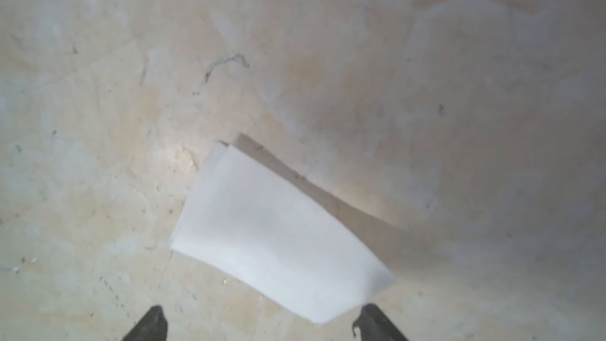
The picture puts the folded white wipe at (x=276, y=237) at a depth of 0.118m.
The real-world length of the folded white wipe at (x=276, y=237) comes to approximately 0.088m.
